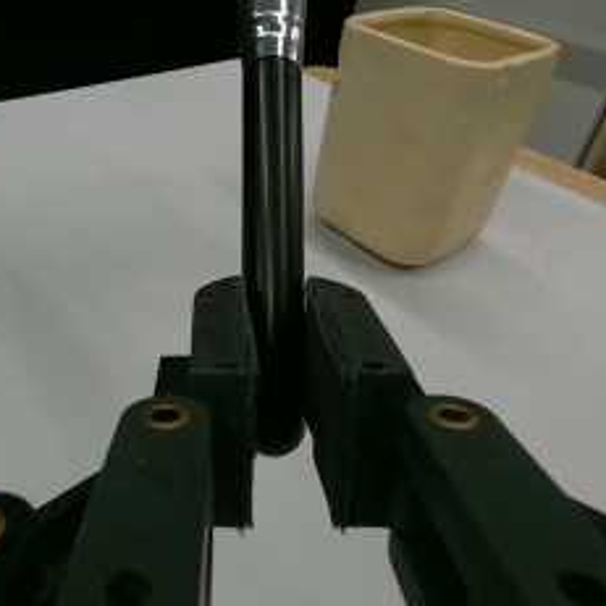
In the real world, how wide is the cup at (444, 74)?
0.09 m

